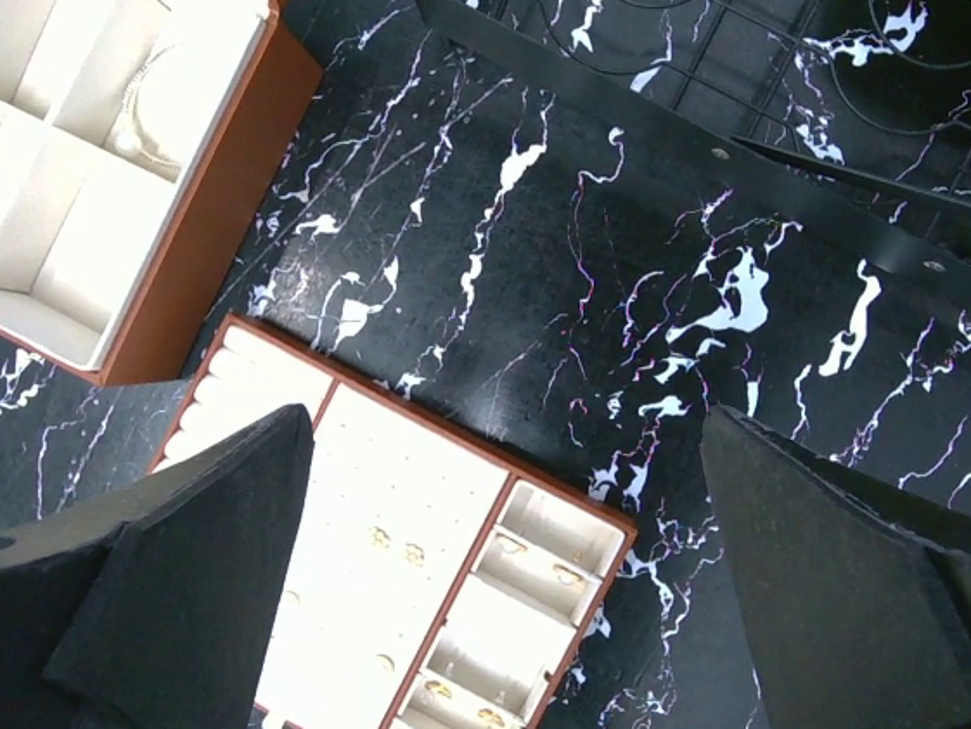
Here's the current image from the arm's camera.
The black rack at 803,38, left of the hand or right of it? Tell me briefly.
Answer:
Looks like right.
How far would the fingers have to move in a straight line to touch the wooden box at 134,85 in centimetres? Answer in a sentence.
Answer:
It measures 30.0 cm.
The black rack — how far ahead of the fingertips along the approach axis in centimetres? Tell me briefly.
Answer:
23.5 cm more.
